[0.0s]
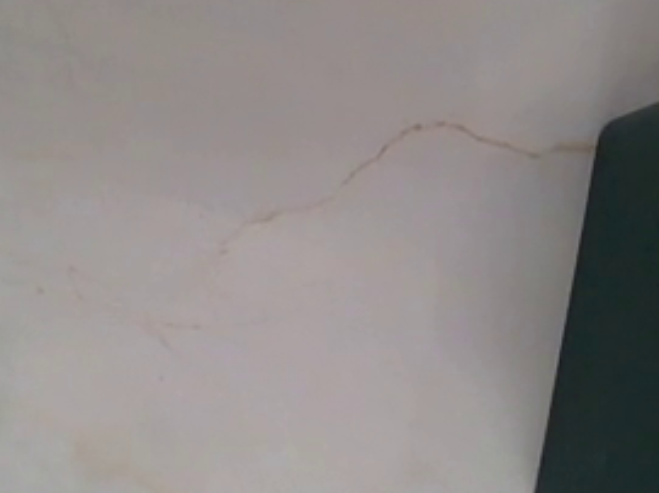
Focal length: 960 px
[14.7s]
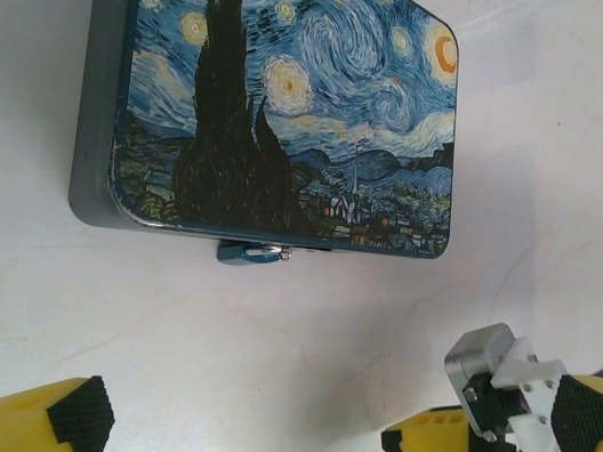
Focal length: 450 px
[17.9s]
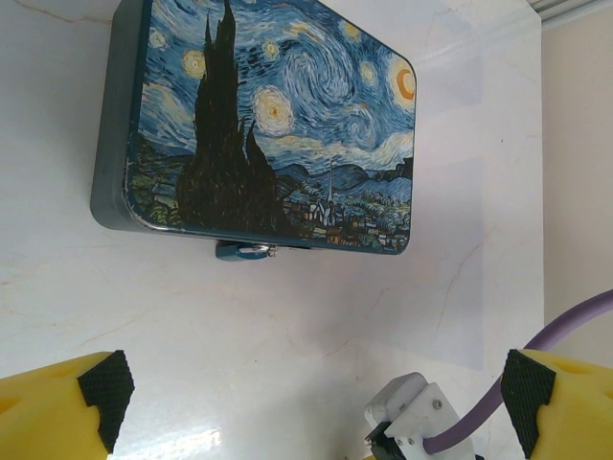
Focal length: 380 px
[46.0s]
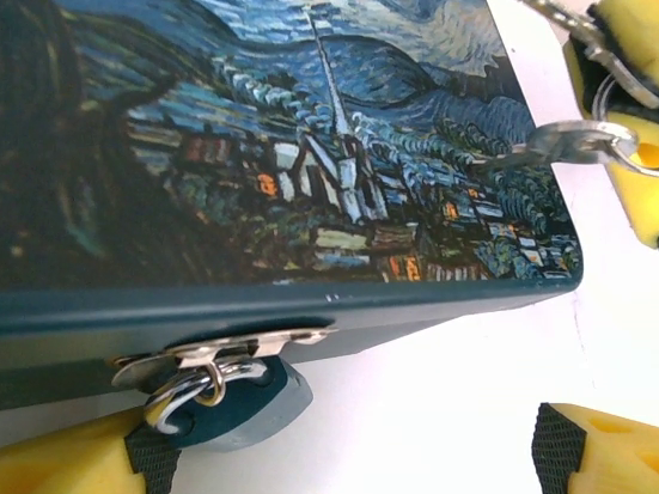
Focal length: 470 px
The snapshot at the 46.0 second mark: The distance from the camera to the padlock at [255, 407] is 8.0 cm.
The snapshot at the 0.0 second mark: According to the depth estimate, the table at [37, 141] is 21.6 cm from the camera.
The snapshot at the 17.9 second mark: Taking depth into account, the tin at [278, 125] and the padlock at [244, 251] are 7.6 cm apart.
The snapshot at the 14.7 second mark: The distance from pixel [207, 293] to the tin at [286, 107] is 10.8 cm.
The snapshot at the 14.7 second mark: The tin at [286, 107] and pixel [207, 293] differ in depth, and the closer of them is the tin at [286, 107].
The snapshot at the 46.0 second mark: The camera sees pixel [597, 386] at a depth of 25.4 cm.
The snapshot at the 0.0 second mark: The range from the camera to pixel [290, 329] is 23.3 cm.
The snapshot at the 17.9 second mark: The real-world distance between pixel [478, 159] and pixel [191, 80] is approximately 41.4 cm.
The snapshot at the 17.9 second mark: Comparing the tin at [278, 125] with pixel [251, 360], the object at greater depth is pixel [251, 360].
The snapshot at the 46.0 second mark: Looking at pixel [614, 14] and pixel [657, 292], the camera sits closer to pixel [614, 14].
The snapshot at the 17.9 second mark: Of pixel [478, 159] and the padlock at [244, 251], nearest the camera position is the padlock at [244, 251].
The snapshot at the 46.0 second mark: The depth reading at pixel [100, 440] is 7.6 cm.
